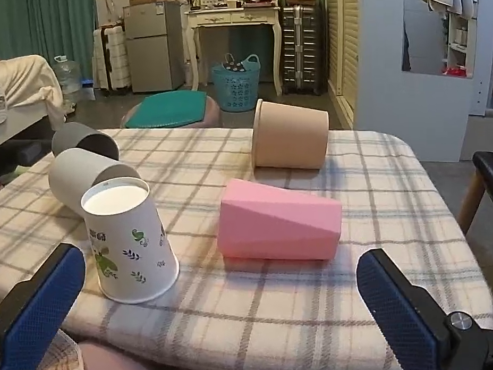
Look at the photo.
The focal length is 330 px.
How wide is the brown cup at (289, 135), for grasping purposes? Use centimeters. Tell me briefly.
8.9 centimetres

Which is nearer to the camera, would you say: the brown cup at (289, 135) or the paper cup at (132, 252)? Tell me briefly.
The paper cup, by the look of it.

